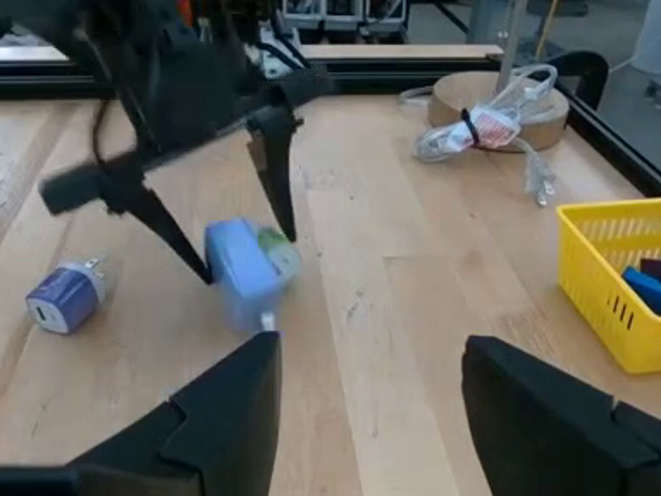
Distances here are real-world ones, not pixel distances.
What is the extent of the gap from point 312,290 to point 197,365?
0.322ft

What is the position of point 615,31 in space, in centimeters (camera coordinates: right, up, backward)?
(180.9, 137.3, -358.6)

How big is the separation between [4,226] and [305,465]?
1.027 feet

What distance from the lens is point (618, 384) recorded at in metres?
0.332

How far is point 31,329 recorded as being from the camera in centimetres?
34.5

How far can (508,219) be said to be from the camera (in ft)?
1.542

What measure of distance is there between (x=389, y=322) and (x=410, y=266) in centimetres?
6.3

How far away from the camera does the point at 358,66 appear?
69.6 centimetres

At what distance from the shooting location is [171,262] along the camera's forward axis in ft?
1.326

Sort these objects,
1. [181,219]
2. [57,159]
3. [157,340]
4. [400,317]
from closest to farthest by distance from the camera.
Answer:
[157,340], [400,317], [181,219], [57,159]

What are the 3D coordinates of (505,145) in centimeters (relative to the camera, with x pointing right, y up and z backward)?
(17.1, 10.0, -55.1)

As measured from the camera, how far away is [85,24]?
265 mm

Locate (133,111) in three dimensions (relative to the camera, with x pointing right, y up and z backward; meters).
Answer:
(-0.106, 0.073, -0.297)

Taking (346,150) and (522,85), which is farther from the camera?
(522,85)

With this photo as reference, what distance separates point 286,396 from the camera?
1.031 feet

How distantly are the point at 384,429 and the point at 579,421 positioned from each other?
0.245m

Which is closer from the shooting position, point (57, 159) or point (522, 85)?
point (57, 159)

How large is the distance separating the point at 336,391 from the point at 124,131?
1.268ft

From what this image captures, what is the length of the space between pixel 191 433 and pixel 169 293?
1.072 ft

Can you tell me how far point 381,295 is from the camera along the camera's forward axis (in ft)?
1.272

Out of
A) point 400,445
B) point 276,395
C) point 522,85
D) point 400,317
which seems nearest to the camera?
point 276,395

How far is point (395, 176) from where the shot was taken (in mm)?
518

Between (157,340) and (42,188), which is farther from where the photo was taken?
(157,340)
